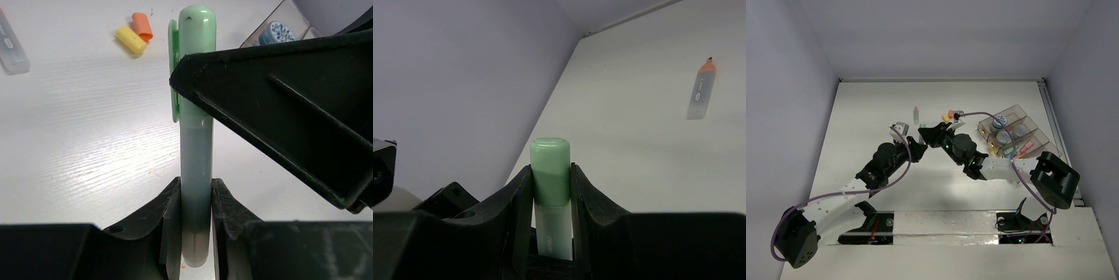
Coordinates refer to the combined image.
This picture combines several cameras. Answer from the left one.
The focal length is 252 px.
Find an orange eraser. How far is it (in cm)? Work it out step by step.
Position in the image: (142, 26)
Endpoints: (136, 12), (146, 42)
Size in the image = √((146 − 136)² + (42 − 12)²) = 32 px
Actual size ≈ 4.6 cm
Depth = focal length × actual size / size in the image = 252 × 4.6 / 32 = 36.2 cm
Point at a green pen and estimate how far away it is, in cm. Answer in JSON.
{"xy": [196, 125], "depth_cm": 9.9}
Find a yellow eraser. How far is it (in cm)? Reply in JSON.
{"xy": [130, 40], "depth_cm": 34.6}
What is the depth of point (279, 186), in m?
0.398
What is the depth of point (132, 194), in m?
0.285
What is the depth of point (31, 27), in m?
0.301
